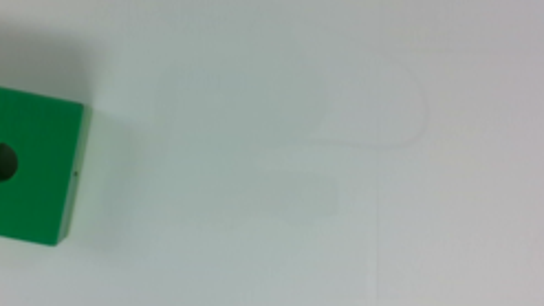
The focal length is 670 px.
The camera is 302 mm above the table.
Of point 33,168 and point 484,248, point 484,248 is lower.
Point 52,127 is 28 mm above the table.
